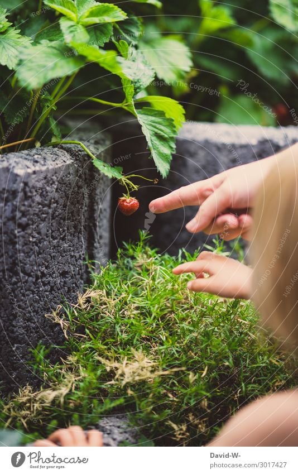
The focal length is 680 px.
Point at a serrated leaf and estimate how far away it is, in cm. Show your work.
Pixel: (158, 137)
Opposite edges: (149, 107), (166, 176)
Span in the image = √((166 - 149)² + (176 - 107)²) = 71 px
Real span ≈ 7.3 cm
Depth = focal length × real span / span in the image = 680 × 7.3 / 71 = 69.9 cm
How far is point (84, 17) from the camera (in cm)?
66.4
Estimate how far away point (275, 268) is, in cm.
63.0
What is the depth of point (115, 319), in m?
0.695
